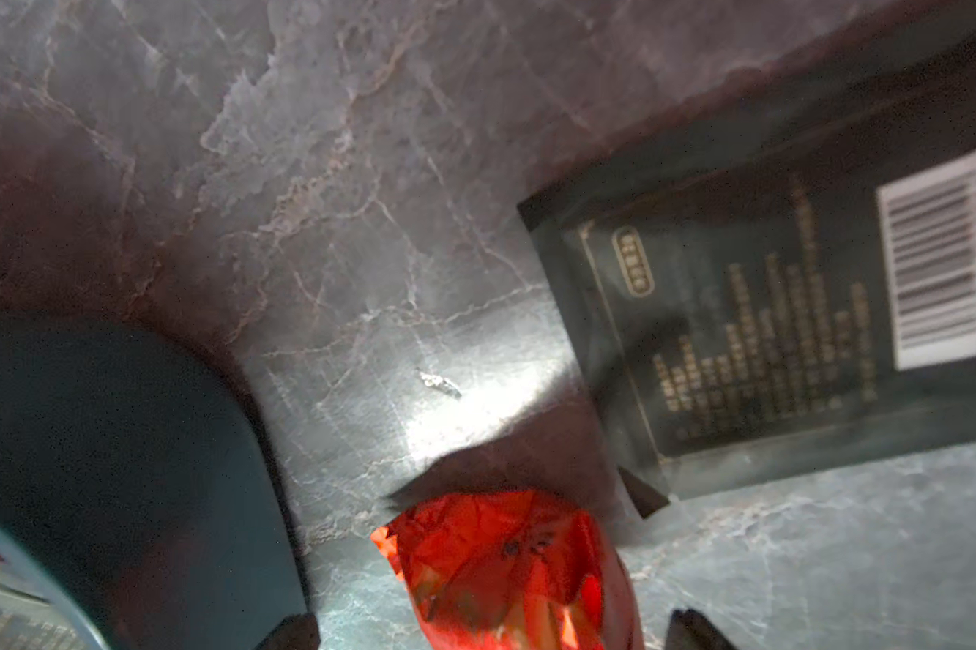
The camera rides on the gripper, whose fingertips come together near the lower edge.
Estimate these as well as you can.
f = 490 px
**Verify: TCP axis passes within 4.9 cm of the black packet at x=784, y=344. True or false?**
false

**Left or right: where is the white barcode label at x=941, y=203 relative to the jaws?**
right

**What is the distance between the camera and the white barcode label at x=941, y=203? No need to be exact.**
8 cm

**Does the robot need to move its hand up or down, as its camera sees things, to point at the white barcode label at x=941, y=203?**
up

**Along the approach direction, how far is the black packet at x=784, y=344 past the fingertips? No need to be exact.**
3 cm

